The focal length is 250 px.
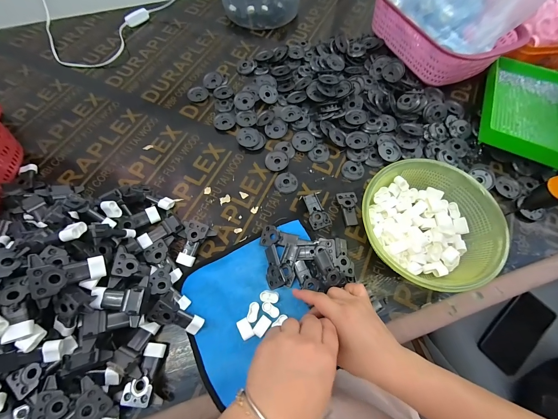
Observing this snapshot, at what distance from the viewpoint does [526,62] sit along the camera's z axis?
51.9 cm

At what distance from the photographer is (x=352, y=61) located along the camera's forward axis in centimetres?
56.0

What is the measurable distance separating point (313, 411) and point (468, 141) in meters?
0.520

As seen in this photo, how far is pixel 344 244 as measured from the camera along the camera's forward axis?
388 millimetres

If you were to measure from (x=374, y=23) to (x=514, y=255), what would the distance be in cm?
56.1

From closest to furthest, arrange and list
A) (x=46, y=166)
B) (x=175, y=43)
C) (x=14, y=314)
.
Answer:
(x=14, y=314)
(x=46, y=166)
(x=175, y=43)

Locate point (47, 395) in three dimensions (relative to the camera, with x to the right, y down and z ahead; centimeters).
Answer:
(-25.6, 20.5, 27.7)

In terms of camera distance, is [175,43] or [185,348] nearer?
[185,348]

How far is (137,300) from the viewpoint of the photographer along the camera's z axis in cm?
30.2

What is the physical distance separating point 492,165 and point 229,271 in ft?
1.655

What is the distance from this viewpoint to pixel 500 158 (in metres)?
0.460

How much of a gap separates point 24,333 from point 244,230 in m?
0.277

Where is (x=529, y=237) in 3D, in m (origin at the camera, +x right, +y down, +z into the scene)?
(0.404, 0.045, 0.404)

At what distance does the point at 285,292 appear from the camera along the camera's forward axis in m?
0.364

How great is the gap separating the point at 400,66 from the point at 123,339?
69.0 centimetres

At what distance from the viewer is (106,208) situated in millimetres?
343

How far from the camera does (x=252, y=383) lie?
22.4cm

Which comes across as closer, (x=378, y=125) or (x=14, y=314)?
(x=14, y=314)

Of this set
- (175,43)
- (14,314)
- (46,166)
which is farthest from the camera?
(175,43)

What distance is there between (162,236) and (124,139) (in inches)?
9.02

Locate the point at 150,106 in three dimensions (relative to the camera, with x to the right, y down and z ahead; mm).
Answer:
(-263, -212, 512)

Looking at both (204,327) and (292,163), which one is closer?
(204,327)

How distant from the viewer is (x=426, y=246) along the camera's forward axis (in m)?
0.372
